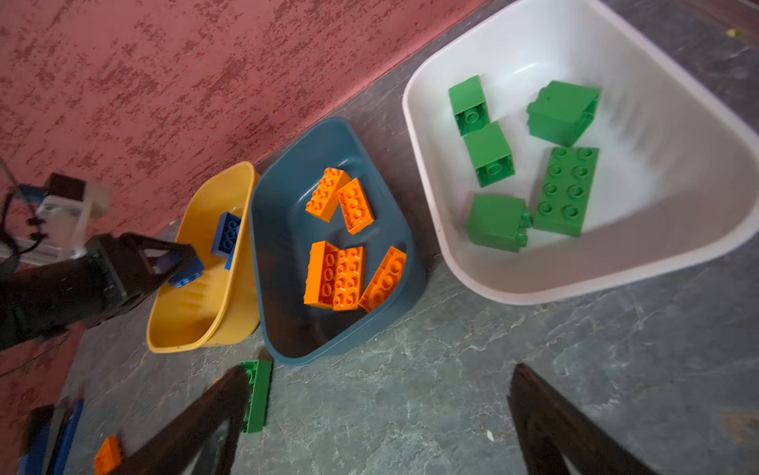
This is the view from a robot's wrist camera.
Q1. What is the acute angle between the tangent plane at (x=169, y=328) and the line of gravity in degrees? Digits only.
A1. 7

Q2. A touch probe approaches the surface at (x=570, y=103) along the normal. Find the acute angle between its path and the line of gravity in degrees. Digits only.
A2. 1

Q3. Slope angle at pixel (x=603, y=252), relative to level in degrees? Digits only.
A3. 4

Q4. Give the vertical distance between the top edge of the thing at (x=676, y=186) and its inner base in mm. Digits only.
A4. 64

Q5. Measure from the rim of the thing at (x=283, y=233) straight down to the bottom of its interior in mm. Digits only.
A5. 64

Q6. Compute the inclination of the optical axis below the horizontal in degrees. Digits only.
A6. 53

